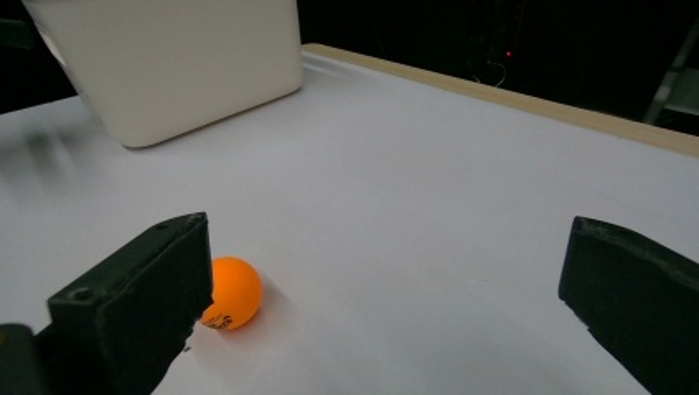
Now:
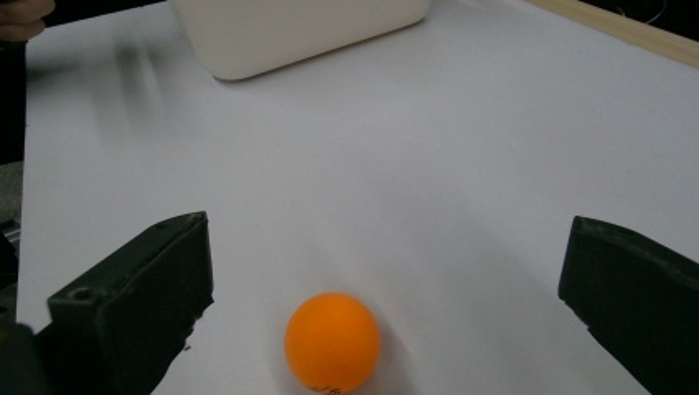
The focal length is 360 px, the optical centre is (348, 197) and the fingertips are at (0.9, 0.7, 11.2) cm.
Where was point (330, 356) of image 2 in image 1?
[222, 294]
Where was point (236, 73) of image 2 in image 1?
[145, 139]
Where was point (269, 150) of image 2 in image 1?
[176, 191]
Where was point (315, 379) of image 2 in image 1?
[213, 313]
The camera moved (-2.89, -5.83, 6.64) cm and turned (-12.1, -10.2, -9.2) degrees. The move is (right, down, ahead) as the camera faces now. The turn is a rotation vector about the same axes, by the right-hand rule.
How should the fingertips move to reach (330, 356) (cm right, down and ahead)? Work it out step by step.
Same point in image 1: (222, 294)
Lens distortion: small
Corrected for the turn = (222, 294) rotated by (12.1, 10.2, 9.2) degrees = (286, 199)
Shift in y = 199 - 356 = -157 px
Pixels from centre = 199 - 197 = 2 px
Depth = (focal length · move down - pixels from centre · move ahead) / shift = (360 · (-5.83) - 2 · 6.64) / (-157) = (-2098.8 - 13.28) / (-157) = -2112.08 / (-157) = 13.5 cm
Right of the camera = (x - centre x) · depth / focal length = (330 - 348) · 13.5 / 360 = -0.7 cm
Down from the camera = (y - centre y) · depth / focal length = (356 - 197) · 13.5 / 360 = 6.0 cm
Offset = (right, down, depth) - fingertips = (-0.7, 6.0, 13.5) - (0.9, 0.7, 11.2) = (-1.6, 5.3, 2.3) cm
Is that point where the fingertips would close? no
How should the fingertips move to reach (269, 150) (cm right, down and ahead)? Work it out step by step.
Same point in image 1: (176, 191)
Lens distortion: small
Corrected for the turn = (176, 191) rotated by (12.1, 10.2, 9.2) degrees = (254, 95)
Shift in y = 95 - 150 = -55 px
Pixels from centre = 95 - 197 = -102 px
Depth = (focal length · move down - pixels from centre · move ahead) / shift = (360 · (-5.83) - (-102) · 6.64) / (-55) = (-2098.8 - (-677.28)) / (-55) = -1421.52 / (-55) = 25.8 cm
Right of the camera = (x - centre x) · depth / focal length = (269 - 348) · 25.8 / 360 = -5.7 cm
Down from the camera = (y - centre y) · depth / focal length = (150 - 197) · 25.8 / 360 = -3.4 cm
Offset = (right, down, depth) - fingertips = (-5.7, -3.4, 25.8) - (0.9, 0.7, 11.2) = (-6.6, -4.1, 14.6) cm
Is that point where the fingertips would close? no
